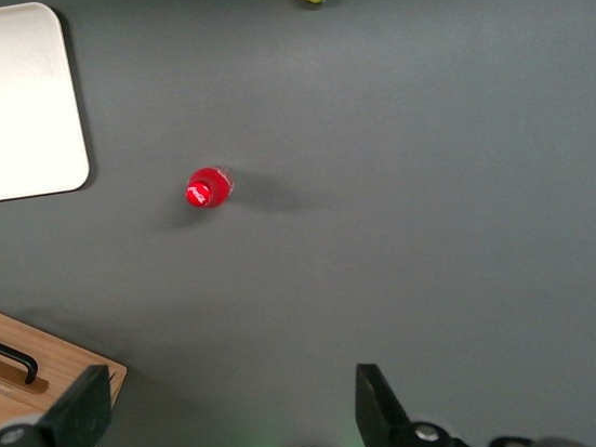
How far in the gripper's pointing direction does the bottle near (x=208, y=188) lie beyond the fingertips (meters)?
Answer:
0.325
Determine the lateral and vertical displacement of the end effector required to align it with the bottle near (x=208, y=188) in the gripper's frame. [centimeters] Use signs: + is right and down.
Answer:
-4.4, -5.7
